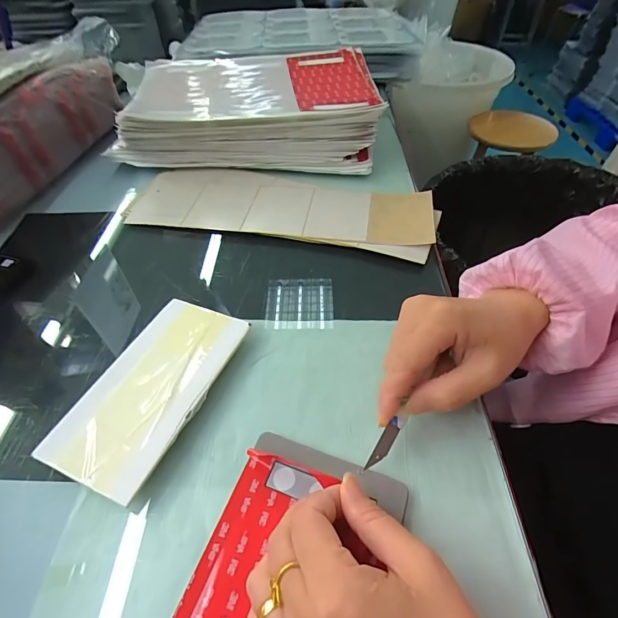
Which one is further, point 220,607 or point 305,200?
point 305,200

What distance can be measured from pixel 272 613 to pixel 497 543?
0.14 meters

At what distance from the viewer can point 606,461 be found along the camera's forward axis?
36.4 centimetres

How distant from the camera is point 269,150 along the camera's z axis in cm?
46.1

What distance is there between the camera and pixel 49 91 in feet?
1.54

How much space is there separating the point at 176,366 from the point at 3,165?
0.35m

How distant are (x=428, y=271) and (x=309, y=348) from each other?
0.475 ft

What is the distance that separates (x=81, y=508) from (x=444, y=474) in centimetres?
23.1

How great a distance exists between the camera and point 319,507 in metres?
0.19

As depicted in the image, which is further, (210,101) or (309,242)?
(210,101)

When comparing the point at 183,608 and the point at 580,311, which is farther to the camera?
the point at 580,311

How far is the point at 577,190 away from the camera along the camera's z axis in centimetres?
89.3

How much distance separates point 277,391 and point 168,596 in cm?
13.3

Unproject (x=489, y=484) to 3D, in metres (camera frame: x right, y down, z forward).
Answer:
(0.115, 0.112, 0.236)

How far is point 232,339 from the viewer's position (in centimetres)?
30.1

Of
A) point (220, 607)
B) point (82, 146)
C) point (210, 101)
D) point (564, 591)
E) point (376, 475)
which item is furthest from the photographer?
point (82, 146)

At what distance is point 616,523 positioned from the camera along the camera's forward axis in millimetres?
346

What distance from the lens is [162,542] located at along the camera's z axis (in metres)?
0.22

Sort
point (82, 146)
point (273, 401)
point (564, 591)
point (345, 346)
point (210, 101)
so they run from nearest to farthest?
point (273, 401) → point (345, 346) → point (564, 591) → point (210, 101) → point (82, 146)

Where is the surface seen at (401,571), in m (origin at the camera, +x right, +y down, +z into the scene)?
(0.042, 0.119, 0.169)

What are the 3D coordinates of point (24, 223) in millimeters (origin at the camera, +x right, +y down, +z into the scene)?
(-345, -103, 453)

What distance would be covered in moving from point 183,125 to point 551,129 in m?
1.48

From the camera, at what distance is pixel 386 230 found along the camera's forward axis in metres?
0.39
